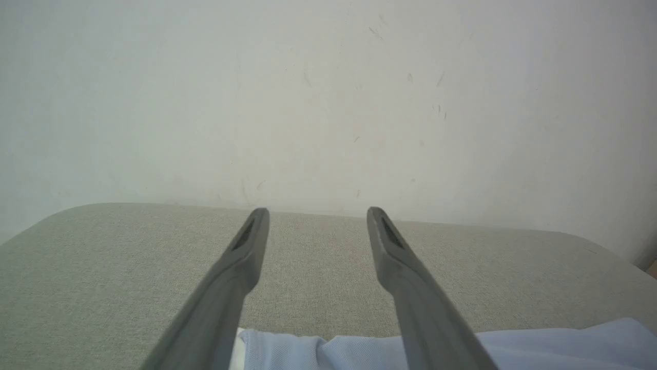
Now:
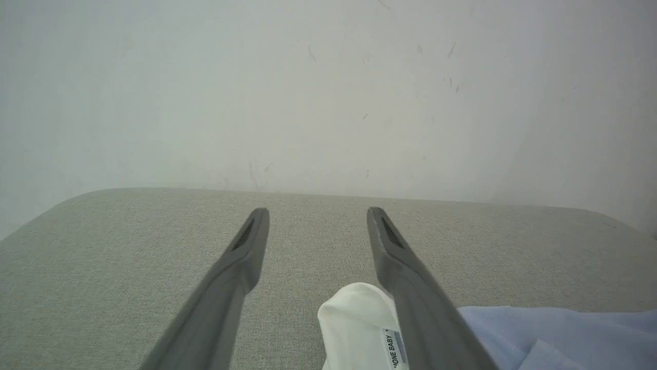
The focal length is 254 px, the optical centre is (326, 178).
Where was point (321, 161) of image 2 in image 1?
[313, 180]
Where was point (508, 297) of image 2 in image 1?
[490, 325]
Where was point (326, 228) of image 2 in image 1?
[315, 252]
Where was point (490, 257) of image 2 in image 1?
[474, 283]
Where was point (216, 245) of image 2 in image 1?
[205, 268]
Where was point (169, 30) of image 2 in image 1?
[168, 49]
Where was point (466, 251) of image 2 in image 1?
[451, 277]
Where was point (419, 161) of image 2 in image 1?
[408, 183]
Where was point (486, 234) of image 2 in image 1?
[470, 259]
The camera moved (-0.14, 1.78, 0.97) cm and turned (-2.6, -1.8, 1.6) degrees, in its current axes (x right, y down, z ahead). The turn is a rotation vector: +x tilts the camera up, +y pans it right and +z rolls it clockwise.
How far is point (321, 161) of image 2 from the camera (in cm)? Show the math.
Same point in image 1: (313, 180)
Lens distortion: small
Without the rotation = (313, 180) rotated by (2.6, 1.8, -1.6) degrees = (321, 169)
Disparity in y = 169 - 161 = 8 px, too small to triangulate
Depth ≈ 59.5 cm
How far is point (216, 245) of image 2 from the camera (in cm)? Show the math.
Same point in image 1: (205, 268)
Lens distortion: small
Without the rotation = (205, 268) rotated by (2.6, 1.8, -1.6) degrees = (219, 257)
Disparity in y = 257 - 245 = 12 px
Pixels from centre = 257 - 178 = 79 px
Depth = (focal length × move down - pixels from centre × move ahead) / disparity = (254 × 1.78 - 79 × 0.97) / 12 = (452.12 - 76.63) / 12 = 375.49 / 12 = 31.3 cm
